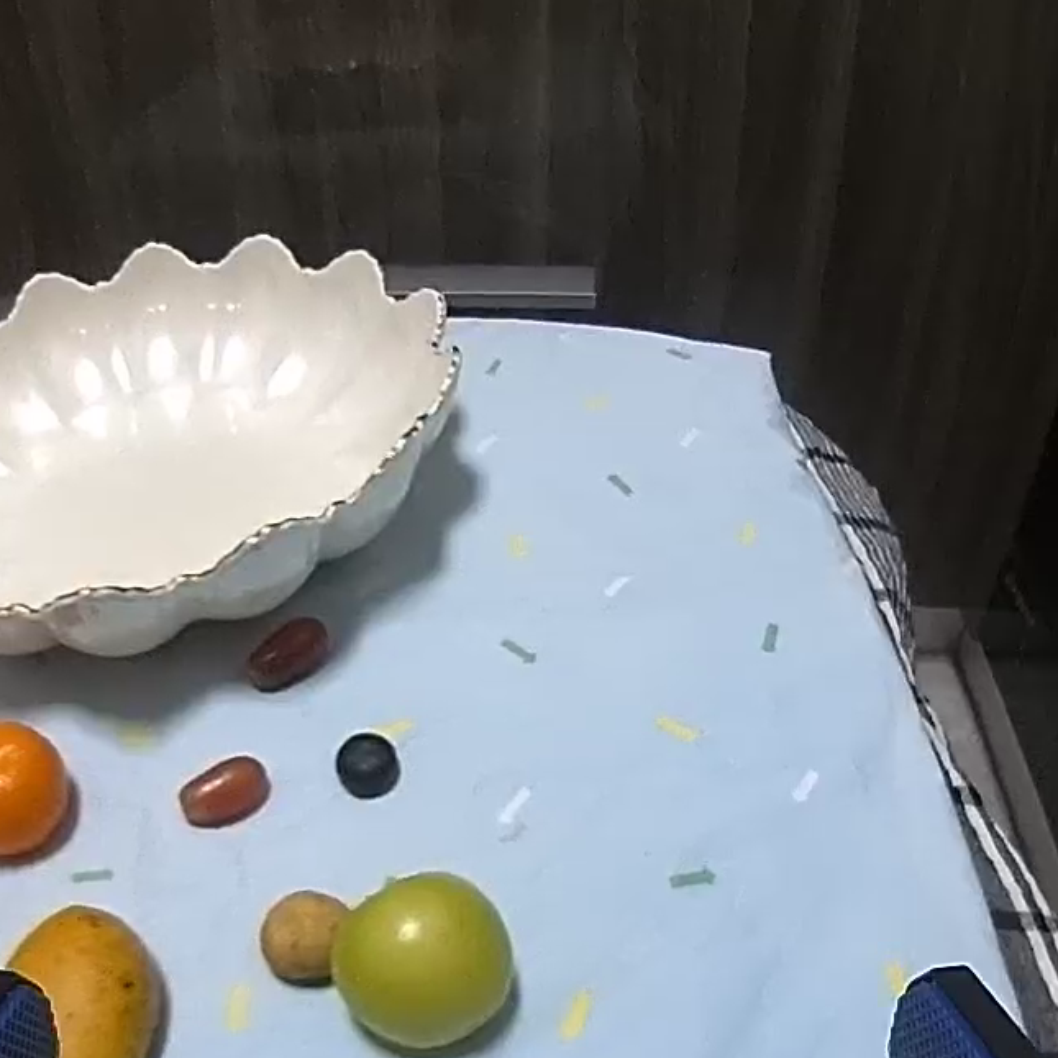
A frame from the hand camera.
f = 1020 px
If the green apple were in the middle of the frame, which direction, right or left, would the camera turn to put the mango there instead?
left
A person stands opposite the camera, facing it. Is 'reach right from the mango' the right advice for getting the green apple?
no
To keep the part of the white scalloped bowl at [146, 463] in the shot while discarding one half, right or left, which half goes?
right
